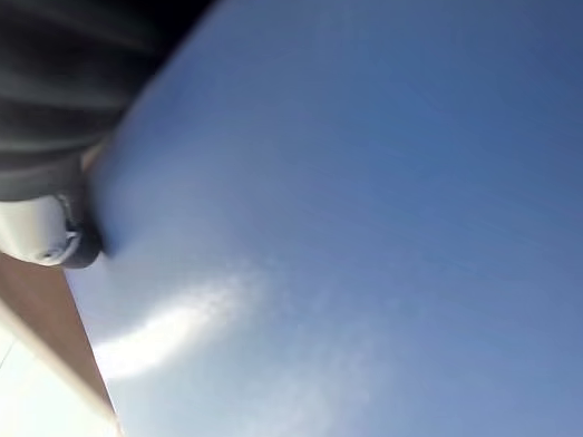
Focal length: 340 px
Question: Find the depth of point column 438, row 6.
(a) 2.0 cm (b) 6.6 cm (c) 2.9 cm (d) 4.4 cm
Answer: (d)

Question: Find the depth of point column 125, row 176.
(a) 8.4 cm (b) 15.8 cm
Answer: (a)

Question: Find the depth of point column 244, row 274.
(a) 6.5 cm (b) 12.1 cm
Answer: (a)

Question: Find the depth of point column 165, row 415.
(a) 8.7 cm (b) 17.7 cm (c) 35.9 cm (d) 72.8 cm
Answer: (a)

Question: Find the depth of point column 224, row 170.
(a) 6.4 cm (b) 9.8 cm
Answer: (a)

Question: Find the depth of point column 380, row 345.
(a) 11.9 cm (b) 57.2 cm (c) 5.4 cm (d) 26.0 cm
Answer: (c)

